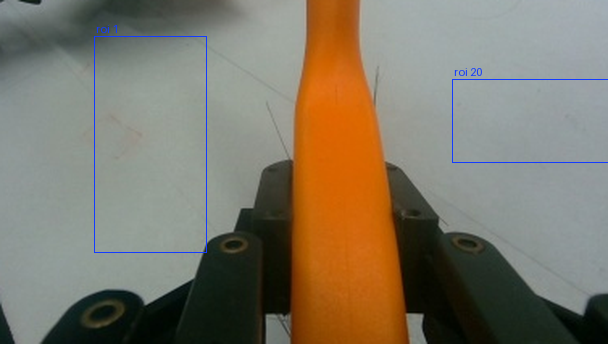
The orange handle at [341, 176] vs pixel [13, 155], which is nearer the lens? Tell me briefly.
The orange handle at [341, 176], I think.
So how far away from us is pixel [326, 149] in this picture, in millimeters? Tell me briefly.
Maybe 87mm.
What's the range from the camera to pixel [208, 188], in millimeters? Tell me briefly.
About 204mm from the camera.
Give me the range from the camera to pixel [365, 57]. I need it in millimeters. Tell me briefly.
The camera is 245mm from pixel [365, 57].
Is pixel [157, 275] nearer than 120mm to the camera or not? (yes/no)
No
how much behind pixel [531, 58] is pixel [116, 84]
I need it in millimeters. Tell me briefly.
Looks like 50mm.
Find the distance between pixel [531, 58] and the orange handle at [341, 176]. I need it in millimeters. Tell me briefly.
My estimate is 206mm.
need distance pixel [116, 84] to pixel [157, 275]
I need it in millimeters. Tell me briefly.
About 169mm apart.
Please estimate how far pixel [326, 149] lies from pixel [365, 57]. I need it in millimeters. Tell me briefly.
Best guess: 179mm.
